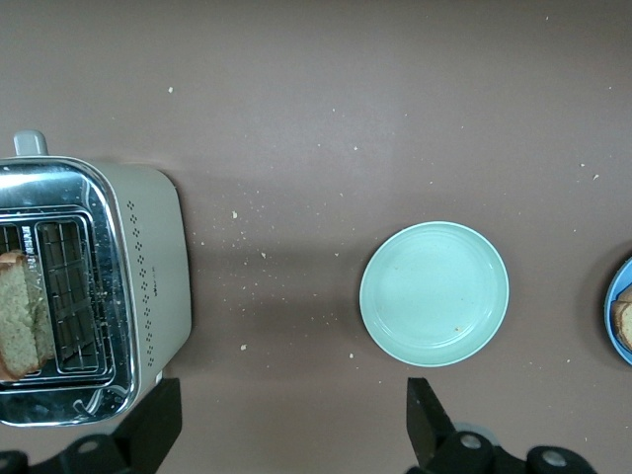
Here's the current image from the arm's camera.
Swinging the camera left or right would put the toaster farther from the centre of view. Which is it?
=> Right.
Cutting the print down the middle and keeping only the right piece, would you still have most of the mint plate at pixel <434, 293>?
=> Yes.
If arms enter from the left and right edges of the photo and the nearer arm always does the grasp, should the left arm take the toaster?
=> Yes.
